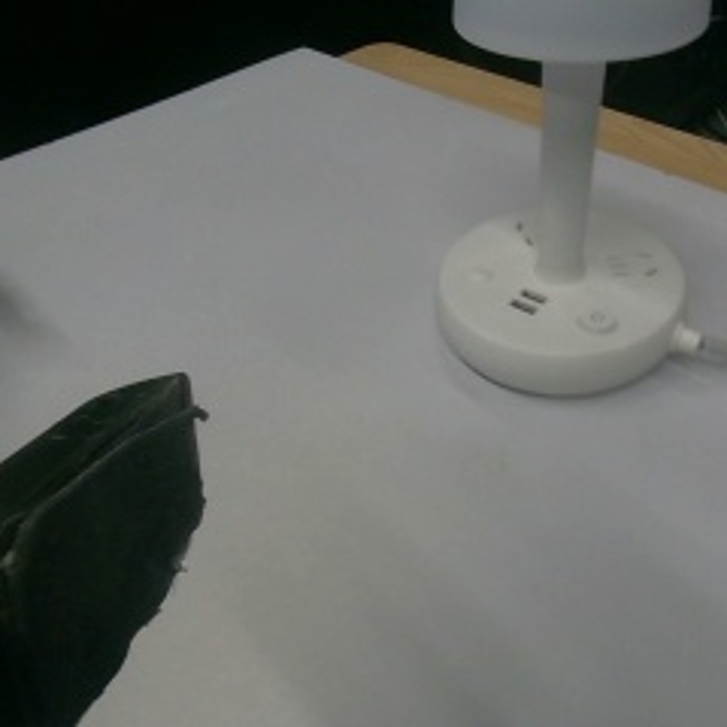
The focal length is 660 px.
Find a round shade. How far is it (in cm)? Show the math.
Pixel: (552, 31)
Opposite edges: (458, 31), (701, 31)
Span in the image = 701 − 458 = 243 px
True span ≈ 7.9 cm
Distance from the camera = focal length × true span ÷ span in the image = 660 × 7.9 ÷ 243 = 21.5 cm
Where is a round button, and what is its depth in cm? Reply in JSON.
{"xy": [595, 319], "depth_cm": 28.5}
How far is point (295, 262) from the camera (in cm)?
38.2
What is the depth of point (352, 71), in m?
0.586
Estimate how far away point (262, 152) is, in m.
0.484
